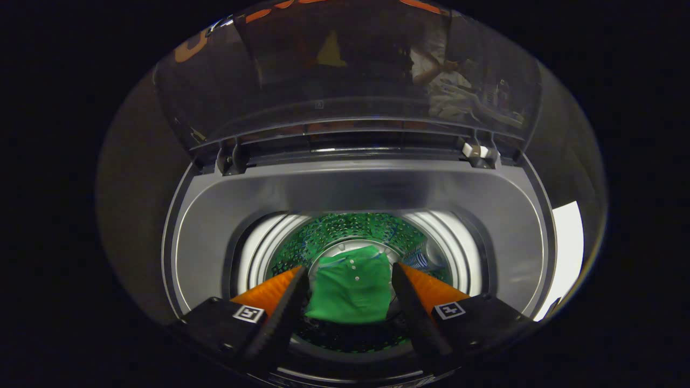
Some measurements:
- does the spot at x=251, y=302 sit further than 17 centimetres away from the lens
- Nope
